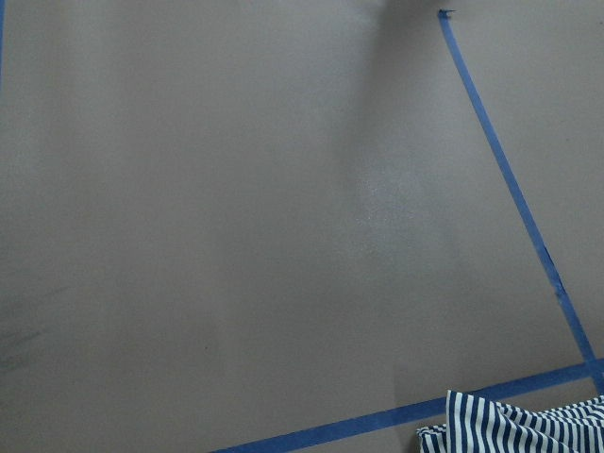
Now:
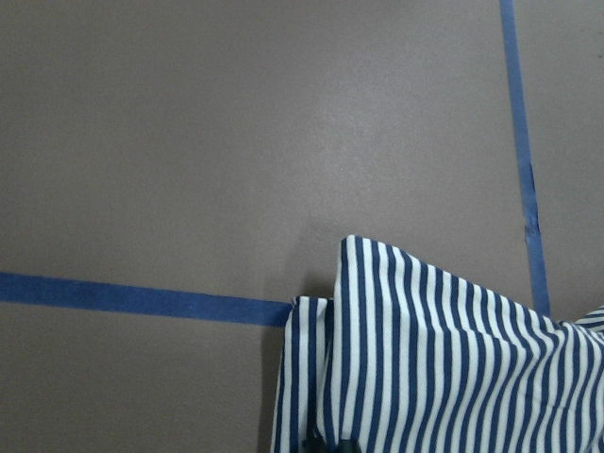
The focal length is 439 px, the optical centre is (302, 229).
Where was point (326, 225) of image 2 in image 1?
[431, 341]
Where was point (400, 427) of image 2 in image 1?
out of view
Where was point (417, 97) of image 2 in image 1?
[455, 230]
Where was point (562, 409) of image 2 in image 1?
out of view
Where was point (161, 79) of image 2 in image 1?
[306, 285]
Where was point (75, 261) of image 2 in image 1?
[306, 417]
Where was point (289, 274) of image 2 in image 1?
[422, 381]
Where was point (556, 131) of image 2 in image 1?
[554, 214]
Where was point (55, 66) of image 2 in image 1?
[249, 302]
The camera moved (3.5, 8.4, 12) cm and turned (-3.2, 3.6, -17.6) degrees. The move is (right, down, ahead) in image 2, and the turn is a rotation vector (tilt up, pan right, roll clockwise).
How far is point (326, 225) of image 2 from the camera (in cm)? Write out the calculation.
Same point in image 1: (431, 341)
Lens distortion: small
With the camera's turn undone = (431, 341) rotated by (3.2, -3.6, 17.6) degrees = (365, 343)
Parallax in y = 343 - 225 = 118 px
Pixels from centre = 343 - 229 = 114 px
Depth = (focal length * move down - pixels from centre * move ahead) / parallax = (439 * 8.4 - 114 * 12) / 118 = (3687.6 - 1368) / 118 = 2319.6 / 118 = 19.7 cm
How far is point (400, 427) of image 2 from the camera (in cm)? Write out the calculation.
Same point in image 1: out of view, so can't triangulate
Depth ~ 16.1 cm
